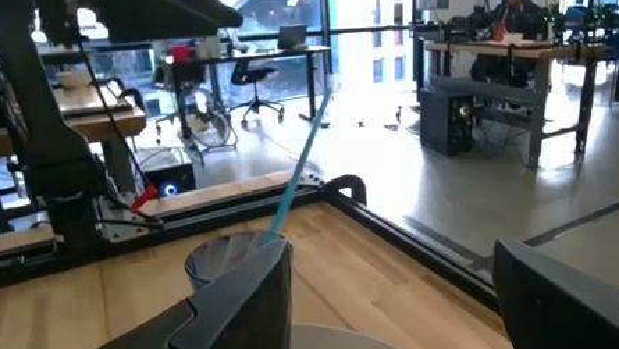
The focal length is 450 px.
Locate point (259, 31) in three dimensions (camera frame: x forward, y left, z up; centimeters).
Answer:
(489.6, 51.1, 151.4)

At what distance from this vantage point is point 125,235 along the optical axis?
2.165 ft

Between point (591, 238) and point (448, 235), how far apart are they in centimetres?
72.4

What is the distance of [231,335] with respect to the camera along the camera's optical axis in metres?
0.069

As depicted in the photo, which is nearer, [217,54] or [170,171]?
[170,171]

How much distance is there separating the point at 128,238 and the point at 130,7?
386mm

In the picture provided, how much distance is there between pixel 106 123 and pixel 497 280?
5.271 feet

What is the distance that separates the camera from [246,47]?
464.4cm

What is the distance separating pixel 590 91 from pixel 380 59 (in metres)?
2.533

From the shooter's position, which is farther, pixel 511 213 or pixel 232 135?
pixel 232 135

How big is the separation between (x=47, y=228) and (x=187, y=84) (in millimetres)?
3616

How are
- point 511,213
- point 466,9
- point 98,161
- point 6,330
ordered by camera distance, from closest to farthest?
point 6,330 → point 98,161 → point 511,213 → point 466,9

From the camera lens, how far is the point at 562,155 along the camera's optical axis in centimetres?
333.8

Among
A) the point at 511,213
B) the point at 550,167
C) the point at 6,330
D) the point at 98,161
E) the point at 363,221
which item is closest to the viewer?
the point at 6,330

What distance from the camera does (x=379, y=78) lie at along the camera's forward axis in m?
5.322

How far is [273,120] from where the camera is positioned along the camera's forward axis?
4985 mm

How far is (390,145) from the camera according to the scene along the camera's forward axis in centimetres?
392.1

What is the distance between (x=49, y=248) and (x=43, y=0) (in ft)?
1.429

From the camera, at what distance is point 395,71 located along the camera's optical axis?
209.66 inches

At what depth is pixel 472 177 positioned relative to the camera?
3.063 metres

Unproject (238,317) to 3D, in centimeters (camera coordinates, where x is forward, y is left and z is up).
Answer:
(7.1, 1.1, -2.2)

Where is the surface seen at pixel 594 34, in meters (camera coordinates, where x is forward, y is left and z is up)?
(3.275, -2.207, 1.092)

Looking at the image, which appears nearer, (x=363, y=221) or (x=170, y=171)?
(x=363, y=221)
